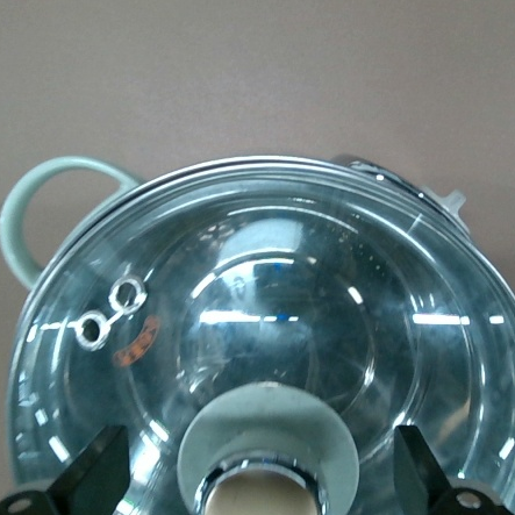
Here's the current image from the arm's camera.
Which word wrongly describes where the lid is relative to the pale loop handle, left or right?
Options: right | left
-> left
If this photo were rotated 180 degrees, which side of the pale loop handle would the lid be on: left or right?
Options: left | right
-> left
